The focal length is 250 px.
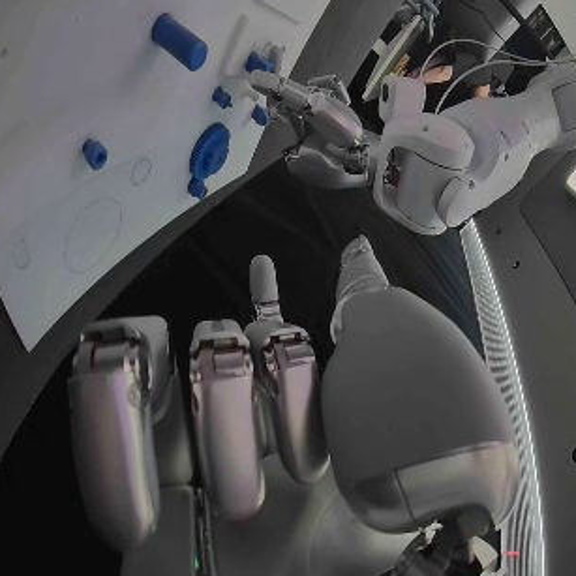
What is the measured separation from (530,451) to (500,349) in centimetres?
72.3

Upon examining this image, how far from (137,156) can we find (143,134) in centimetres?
2.6

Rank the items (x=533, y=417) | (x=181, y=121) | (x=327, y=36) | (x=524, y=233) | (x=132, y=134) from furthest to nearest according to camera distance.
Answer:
(x=524, y=233), (x=533, y=417), (x=327, y=36), (x=181, y=121), (x=132, y=134)

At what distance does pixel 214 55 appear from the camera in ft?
0.631

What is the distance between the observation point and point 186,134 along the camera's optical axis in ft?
0.778

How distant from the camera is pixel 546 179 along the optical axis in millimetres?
1547

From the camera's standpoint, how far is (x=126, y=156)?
167 millimetres

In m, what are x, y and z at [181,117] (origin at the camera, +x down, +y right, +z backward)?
(-0.128, -0.105, -0.212)

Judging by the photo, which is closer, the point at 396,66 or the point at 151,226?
the point at 151,226

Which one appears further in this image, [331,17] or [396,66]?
[396,66]

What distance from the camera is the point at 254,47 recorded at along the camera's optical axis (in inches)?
8.58

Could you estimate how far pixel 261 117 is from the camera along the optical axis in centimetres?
32.7

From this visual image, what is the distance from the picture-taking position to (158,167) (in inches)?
9.04

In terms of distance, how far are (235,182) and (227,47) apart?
26.4 centimetres

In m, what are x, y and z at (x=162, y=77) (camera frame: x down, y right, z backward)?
(-0.119, -0.095, -0.150)

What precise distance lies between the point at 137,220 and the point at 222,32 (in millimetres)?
169

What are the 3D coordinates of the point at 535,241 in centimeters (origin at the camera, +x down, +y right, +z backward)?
(-36.2, 216.6, -151.5)

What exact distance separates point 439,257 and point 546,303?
95.3 centimetres

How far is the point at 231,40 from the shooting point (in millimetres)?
195

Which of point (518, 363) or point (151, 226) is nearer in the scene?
point (151, 226)

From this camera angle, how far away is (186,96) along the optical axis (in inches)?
7.84

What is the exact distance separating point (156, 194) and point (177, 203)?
0.052 metres

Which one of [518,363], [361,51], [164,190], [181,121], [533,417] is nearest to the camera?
[181,121]
